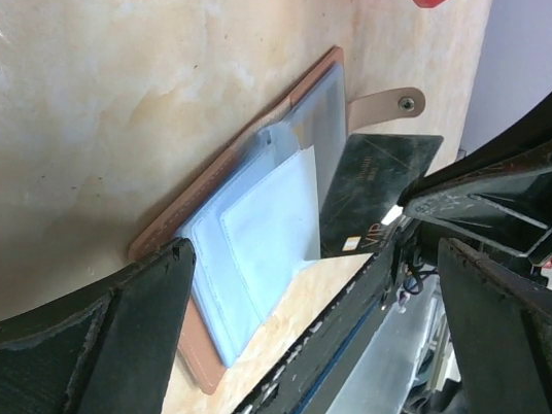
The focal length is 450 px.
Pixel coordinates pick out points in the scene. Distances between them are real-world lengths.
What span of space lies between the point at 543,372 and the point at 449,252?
60 mm

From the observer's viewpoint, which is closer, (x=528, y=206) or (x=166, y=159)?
(x=166, y=159)

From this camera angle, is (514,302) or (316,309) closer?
(514,302)

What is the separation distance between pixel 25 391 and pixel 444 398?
1625 mm

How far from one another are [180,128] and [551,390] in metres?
0.13

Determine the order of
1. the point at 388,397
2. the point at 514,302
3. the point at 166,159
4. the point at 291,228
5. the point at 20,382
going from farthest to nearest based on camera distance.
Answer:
the point at 388,397 > the point at 291,228 > the point at 166,159 > the point at 514,302 > the point at 20,382

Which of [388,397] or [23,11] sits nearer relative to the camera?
[23,11]

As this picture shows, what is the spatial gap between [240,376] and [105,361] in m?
0.17

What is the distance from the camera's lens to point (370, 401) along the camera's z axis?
600mm

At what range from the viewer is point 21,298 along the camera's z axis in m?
0.12

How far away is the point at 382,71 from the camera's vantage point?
0.31 meters

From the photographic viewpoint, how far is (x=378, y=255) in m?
0.44

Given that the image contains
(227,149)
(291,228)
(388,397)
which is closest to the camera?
(227,149)

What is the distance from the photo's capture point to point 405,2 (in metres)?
0.31

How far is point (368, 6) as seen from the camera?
0.26m

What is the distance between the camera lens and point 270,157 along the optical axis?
19.0 cm

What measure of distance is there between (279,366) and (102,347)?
0.739ft

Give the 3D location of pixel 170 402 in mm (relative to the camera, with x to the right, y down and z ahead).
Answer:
(-45, 84, 198)

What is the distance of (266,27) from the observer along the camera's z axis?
17.8 centimetres

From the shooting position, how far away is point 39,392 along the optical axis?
70 mm

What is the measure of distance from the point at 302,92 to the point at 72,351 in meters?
0.16

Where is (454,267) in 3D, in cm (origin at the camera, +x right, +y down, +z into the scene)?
(5.3, 1.8, 12.9)

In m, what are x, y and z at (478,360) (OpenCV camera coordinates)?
(0.051, 0.039, 0.110)
